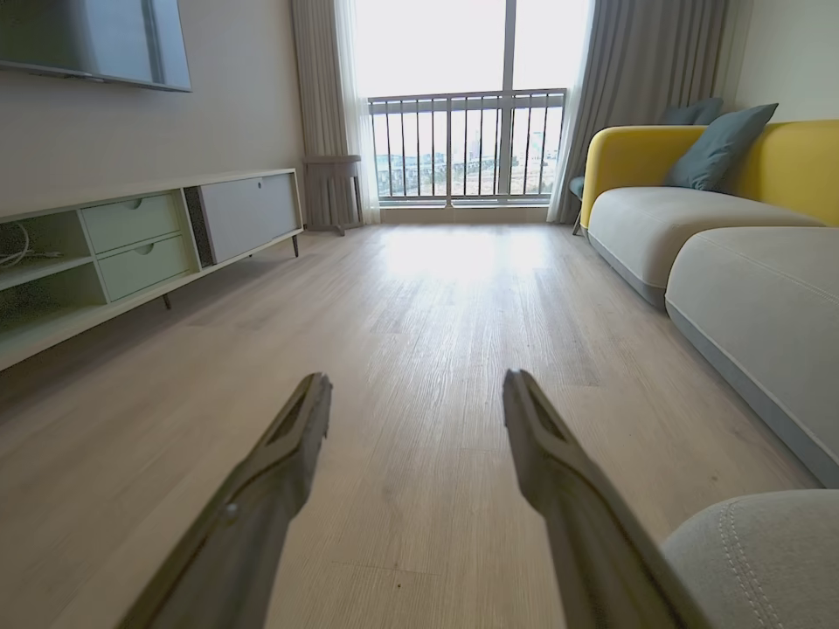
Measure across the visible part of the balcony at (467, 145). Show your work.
Physical span: about 89.1 cm
Edges: (467, 92), (468, 204)
Span in pixels = sqrt((468 - 467)^2 + (204 - 92)^2) = 112 px
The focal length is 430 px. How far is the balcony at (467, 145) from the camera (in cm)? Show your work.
Depth = focal length * physical span / span in pixels = 430 * 89.1 / 112 = 342.1 cm
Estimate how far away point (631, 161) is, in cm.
241.9
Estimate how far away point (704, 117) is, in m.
2.675
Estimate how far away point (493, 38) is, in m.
3.348
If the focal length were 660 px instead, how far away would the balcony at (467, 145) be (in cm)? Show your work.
Depth = focal length * physical span / span in pixels = 660 * 89.1 / 112 = 525.1 cm
